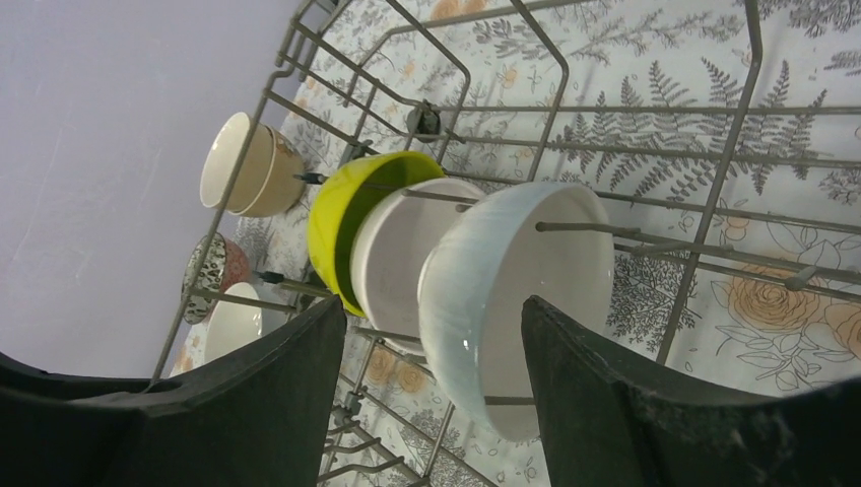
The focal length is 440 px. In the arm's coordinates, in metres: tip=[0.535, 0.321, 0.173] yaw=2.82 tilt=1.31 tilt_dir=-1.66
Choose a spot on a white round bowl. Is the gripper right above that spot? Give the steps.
White round bowl: at (498, 263)
Where the gripper would land: (463, 310)
Gap right in the picture: about 0.016 m
Gap up in the picture: about 0.015 m
Picture right, in the arm's axes = (cos(yaw), sin(yaw)) = (cos(2.82), sin(2.82)) = (-0.949, 0.316)
Picture up, in the arm's axes = (-sin(yaw), cos(yaw)) = (-0.316, -0.949)
Move = gap right * picture right + gap up * picture up = 0.016 * (-0.949, 0.316) + 0.015 * (-0.316, -0.949) = (-0.020, -0.009) m
Target = tip + move = (0.535, 0.321) + (-0.020, -0.009) = (0.515, 0.312) m
Length of the move = sqrt((-0.020)^2 + (-0.009)^2) = 0.022 m
Lined up (within 0.02 m)? 0.022 >= 0.02, so no
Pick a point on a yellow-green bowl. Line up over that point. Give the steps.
Yellow-green bowl: at (369, 178)
Where the gripper would land: (463, 310)
Gap right in the picture: about -0.079 m
Gap up in the picture: about 0.091 m
Picture right, in the arm's axes = (cos(yaw), sin(yaw)) = (cos(2.82), sin(2.82)) = (-0.949, 0.316)
Picture up, in the arm's axes = (-sin(yaw), cos(yaw)) = (-0.316, -0.949)
Move = gap right * picture right + gap up * picture up = -0.079 * (-0.949, 0.316) + 0.091 * (-0.316, -0.949) = (0.046, -0.111) m
Target = tip + move = (0.535, 0.321) + (0.046, -0.111) = (0.581, 0.210) m
Length of the move = sqrt(0.046^2 + (-0.111)^2) = 0.120 m
Lined up already (within 0.02 m)? 0.120 >= 0.02, so no
